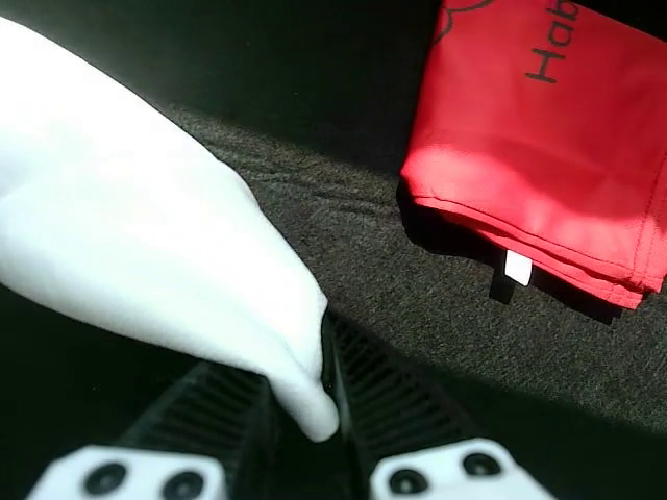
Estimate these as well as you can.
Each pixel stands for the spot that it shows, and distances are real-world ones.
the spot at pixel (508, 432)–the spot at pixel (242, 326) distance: 21.2 centimeters
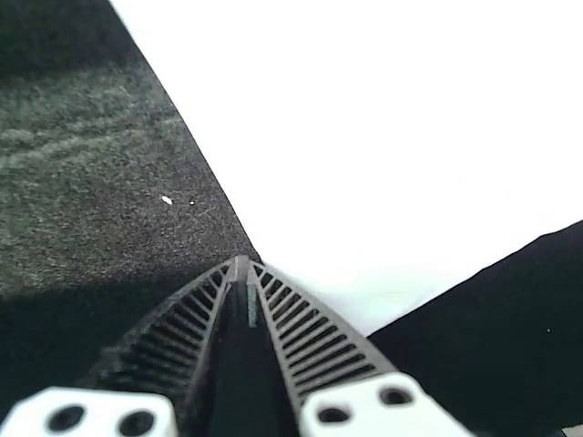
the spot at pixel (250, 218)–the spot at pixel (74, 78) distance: 7.4 centimeters
